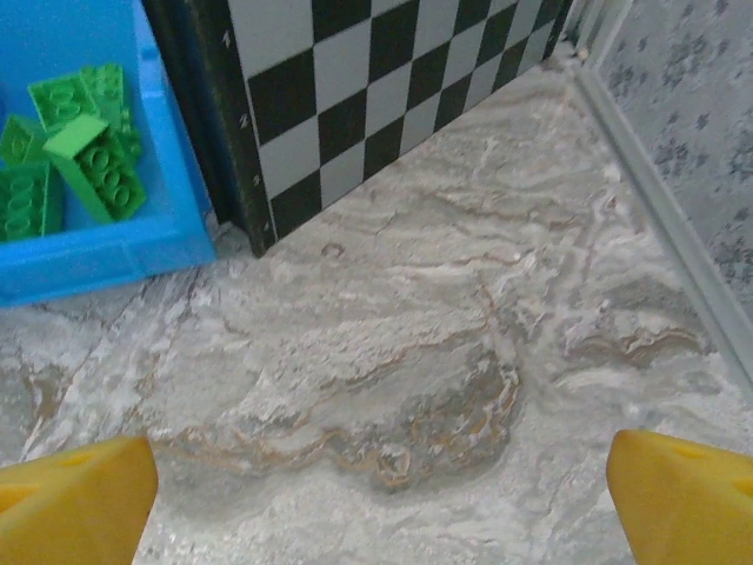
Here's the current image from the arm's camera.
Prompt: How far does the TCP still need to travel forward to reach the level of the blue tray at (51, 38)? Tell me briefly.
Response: Roughly 0.318 m.

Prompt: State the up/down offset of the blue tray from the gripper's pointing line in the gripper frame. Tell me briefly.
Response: Approximately 0.092 m up.

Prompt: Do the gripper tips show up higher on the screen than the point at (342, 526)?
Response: Yes.

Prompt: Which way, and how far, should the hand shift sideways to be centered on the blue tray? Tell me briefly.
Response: About 0.245 m left, I think.

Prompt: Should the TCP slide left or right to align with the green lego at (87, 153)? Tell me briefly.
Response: Going by the photo, left.

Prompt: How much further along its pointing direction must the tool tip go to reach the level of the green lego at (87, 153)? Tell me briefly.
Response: 0.196 m or so.

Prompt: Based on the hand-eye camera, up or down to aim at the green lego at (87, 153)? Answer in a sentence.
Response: I'd say up.

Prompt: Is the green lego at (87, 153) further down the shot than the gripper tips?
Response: No.

